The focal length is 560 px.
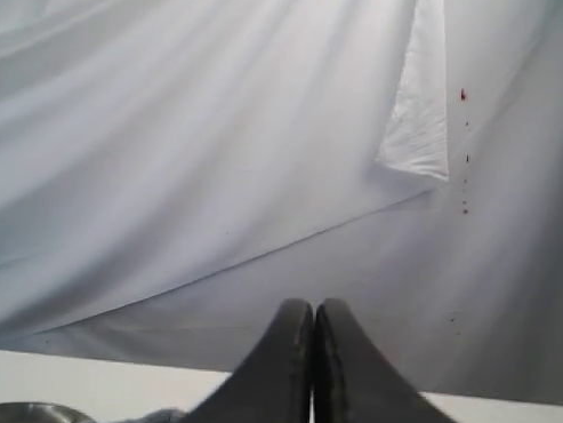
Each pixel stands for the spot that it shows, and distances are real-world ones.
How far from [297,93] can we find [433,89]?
0.288m

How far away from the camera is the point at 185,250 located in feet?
4.383

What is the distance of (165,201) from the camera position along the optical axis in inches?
51.85

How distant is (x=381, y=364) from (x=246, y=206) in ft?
3.966

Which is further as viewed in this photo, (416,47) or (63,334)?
(63,334)

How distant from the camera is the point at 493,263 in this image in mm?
1239

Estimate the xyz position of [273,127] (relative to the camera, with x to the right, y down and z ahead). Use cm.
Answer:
(-1.7, -18.6, 124.8)

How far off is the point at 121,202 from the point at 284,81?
1.551 feet

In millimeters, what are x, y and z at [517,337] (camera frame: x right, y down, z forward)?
(535, 286, 1260)

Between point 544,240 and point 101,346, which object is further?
point 101,346

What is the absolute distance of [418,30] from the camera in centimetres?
115.0

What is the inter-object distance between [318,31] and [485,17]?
34.5 centimetres

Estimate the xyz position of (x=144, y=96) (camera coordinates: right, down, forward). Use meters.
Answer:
(-0.306, -0.257, 1.282)

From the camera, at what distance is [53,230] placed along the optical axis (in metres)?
1.373

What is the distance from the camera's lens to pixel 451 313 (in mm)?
1275

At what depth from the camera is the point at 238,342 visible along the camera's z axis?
1370mm

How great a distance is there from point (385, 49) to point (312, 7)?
0.581ft

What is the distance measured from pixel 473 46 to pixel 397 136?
9.43 inches

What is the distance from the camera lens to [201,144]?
128.0 centimetres

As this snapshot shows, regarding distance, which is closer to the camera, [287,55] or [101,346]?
[287,55]

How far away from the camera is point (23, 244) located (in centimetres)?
139.2
